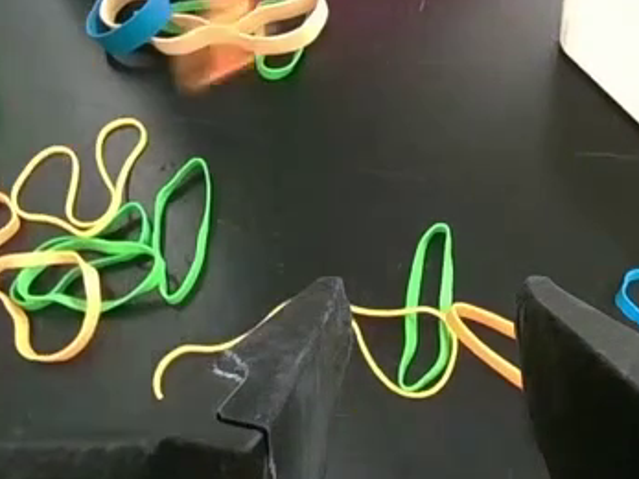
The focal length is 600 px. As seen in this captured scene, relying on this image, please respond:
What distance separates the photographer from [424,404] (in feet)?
0.815

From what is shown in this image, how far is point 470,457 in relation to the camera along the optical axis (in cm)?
23.5

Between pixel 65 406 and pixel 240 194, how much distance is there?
0.125 metres

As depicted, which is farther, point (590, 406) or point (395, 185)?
point (395, 185)

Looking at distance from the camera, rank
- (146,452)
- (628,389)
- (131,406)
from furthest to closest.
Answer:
(131,406), (628,389), (146,452)

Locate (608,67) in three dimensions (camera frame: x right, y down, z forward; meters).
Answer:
(0.155, -0.092, 0.303)

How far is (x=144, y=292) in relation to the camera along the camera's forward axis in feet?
0.962

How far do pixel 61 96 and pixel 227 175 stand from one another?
131 mm

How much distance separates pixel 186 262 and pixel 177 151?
7.3 centimetres

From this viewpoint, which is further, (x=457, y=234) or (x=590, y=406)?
(x=457, y=234)

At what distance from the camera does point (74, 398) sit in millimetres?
274

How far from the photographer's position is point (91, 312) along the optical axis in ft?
0.935

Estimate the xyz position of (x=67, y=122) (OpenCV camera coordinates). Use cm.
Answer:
(-14.7, -6.9, 36.6)

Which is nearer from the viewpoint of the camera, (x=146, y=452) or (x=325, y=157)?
(x=146, y=452)

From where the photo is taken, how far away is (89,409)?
0.271 metres

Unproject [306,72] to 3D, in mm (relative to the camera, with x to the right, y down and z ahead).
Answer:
(-7, -101, 360)

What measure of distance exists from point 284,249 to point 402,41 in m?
0.158

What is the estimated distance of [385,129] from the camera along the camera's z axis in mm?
328

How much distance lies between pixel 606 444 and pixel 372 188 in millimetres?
244

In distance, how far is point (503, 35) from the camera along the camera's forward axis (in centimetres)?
35.3

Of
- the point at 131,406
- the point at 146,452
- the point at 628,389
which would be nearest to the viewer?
the point at 146,452

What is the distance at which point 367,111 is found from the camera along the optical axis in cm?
33.6

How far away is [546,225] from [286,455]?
9.62 inches
